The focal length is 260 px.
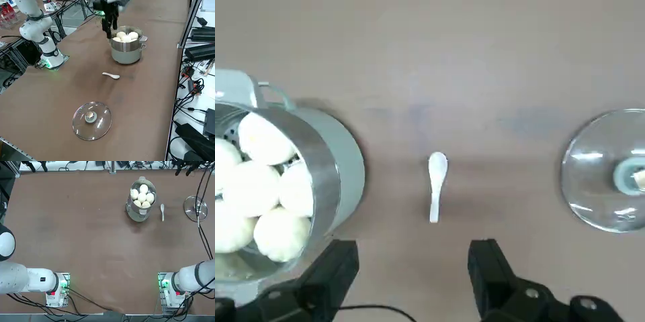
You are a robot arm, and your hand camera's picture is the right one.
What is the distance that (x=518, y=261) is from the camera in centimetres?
53.9

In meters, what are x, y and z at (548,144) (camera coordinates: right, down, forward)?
(0.224, -0.037, 0.498)

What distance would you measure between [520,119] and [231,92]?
452 millimetres

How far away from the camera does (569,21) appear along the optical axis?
18.17 inches

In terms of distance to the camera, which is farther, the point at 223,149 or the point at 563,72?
the point at 563,72

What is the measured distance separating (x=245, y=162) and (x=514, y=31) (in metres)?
0.49

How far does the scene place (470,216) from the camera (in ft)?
1.74

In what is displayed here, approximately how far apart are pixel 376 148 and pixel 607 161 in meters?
0.44

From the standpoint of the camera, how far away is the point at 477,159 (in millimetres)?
510

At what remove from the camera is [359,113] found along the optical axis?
1.667 feet

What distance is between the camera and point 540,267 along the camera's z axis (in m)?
0.54

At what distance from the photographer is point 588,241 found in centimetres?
52.4

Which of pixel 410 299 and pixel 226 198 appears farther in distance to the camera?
pixel 410 299

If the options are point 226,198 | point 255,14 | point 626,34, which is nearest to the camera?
point 226,198

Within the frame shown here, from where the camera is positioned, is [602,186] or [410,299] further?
[410,299]

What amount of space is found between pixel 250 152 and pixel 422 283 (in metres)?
0.41

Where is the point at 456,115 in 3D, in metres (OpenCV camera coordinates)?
(0.047, -0.092, 0.499)

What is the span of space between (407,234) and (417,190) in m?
0.10

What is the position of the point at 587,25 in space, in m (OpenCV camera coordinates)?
(0.278, -0.248, 0.461)

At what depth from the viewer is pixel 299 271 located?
0.57m

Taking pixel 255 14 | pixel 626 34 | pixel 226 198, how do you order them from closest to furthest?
pixel 226 198 < pixel 626 34 < pixel 255 14

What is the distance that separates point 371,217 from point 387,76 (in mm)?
287

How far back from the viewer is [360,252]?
1.823ft
